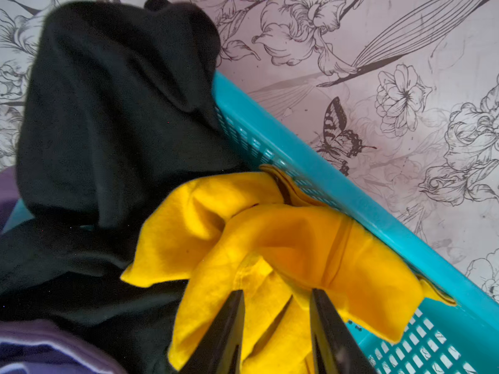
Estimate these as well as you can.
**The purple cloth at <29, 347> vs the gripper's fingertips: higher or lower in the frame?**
In the frame, the purple cloth at <29, 347> appears lower than the gripper's fingertips.

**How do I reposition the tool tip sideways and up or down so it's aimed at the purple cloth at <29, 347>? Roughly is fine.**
Shift it 15 centimeters left and 5 centimeters down.

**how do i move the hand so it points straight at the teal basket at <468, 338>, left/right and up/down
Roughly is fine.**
Move 17 centimeters right and 11 centimeters down to align with the teal basket at <468, 338>.

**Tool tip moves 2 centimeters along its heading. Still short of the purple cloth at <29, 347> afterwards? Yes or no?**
no

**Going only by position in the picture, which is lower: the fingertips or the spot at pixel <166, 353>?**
The spot at pixel <166, 353> is lower in the picture.

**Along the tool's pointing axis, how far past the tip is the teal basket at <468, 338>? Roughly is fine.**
About 5 centimeters along the axis.

